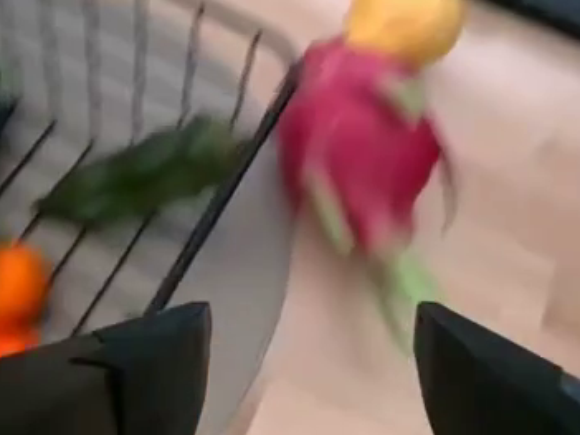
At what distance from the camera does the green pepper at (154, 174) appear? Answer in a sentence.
From the lens, the green pepper at (154, 174) is about 27.9cm away.
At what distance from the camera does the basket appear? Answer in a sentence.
From the lens, the basket is about 37.4cm away.
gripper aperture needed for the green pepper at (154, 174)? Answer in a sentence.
To grasp the green pepper at (154, 174), the gripper must open about 3.5cm.
